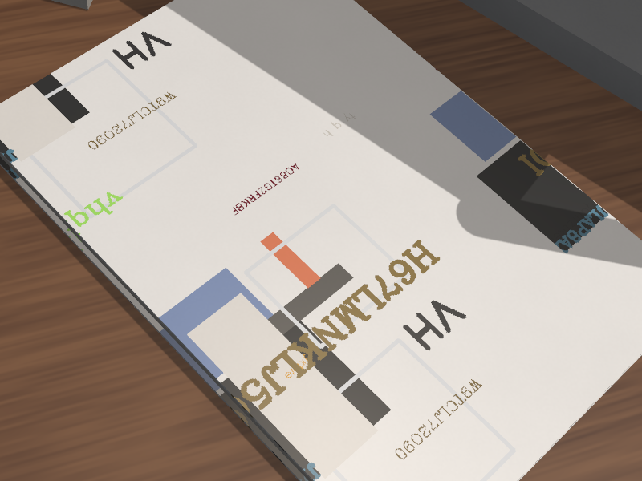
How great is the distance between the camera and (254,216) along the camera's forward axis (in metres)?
0.294

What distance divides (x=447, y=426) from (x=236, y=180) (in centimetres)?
9.0

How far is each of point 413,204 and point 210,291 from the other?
64 mm

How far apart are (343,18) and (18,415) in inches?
6.16

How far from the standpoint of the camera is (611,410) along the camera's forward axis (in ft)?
0.938

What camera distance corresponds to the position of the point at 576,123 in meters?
0.336

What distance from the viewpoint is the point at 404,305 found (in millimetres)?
285

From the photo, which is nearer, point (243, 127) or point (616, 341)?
point (616, 341)

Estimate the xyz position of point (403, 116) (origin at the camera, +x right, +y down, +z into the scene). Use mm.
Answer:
(25, -37, 318)

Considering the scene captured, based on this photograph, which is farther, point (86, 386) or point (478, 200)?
point (478, 200)

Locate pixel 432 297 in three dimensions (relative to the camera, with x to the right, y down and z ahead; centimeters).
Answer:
(3.0, 1.5, 28.7)

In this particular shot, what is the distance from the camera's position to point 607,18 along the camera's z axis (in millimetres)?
342

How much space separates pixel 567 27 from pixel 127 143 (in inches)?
5.65

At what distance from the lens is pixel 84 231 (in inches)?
11.27

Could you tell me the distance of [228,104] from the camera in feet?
1.028

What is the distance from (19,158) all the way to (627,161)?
7.15 inches

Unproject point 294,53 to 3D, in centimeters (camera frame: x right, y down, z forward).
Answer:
(-0.8, -5.7, 32.6)

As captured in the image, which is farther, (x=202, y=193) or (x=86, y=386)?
(x=202, y=193)

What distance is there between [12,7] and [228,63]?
7.3 cm

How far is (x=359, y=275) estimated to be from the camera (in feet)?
0.945

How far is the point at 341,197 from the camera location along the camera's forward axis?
30.1 cm
